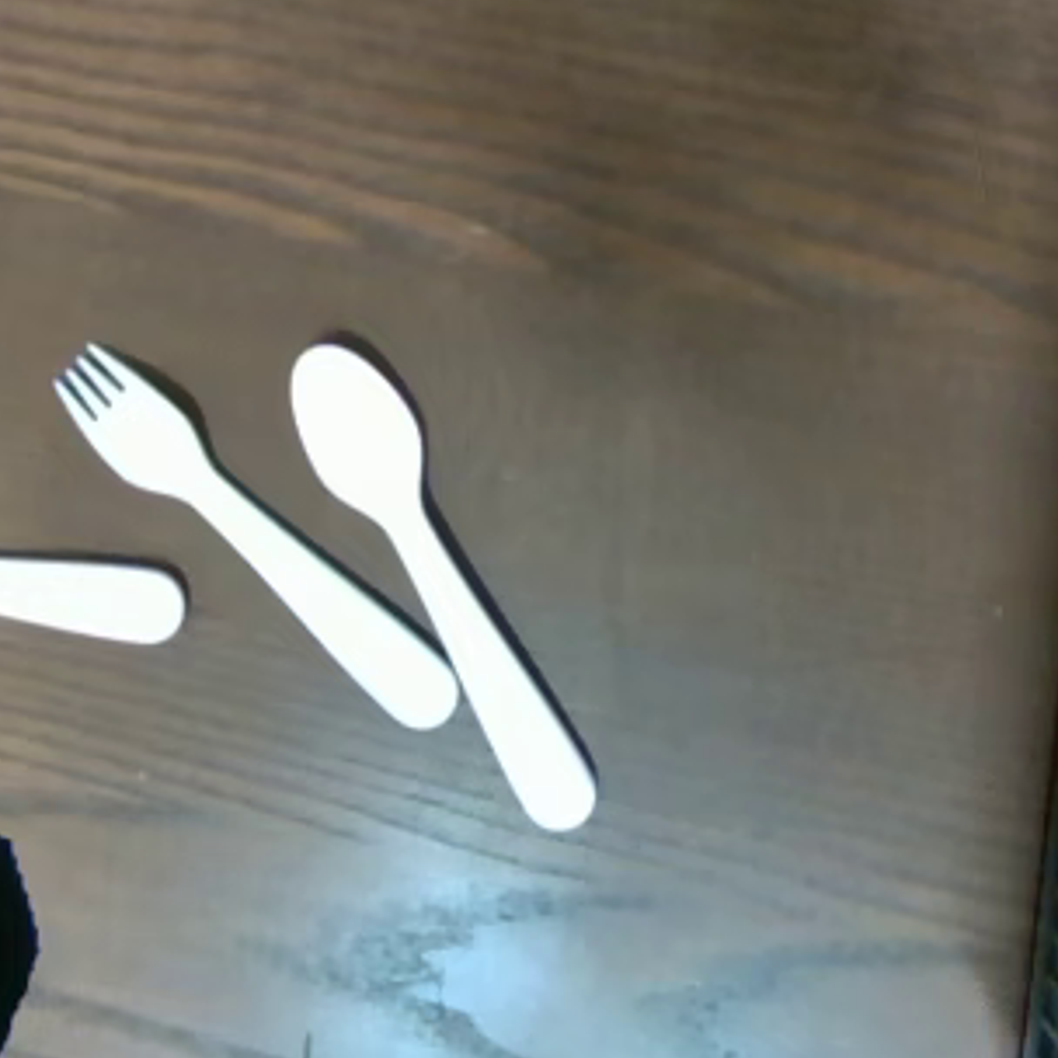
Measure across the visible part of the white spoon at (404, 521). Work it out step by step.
Physical span: about 16.4 cm
Opposite edges: (316, 345), (559, 831)
Apparent span = sqrt((559 - 316)^2 + (831 - 345)^2) = 543 px
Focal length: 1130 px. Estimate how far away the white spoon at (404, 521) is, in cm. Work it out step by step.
Distance = focal length * physical span / apparent span = 1130 * 16.4 / 543 = 34.1 cm
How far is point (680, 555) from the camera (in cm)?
34.2
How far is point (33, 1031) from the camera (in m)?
0.346
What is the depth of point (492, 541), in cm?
34.6
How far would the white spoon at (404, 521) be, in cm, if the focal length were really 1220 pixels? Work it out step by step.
Distance = focal length * physical span / apparent span = 1220 * 16.4 / 543 = 36.8 cm
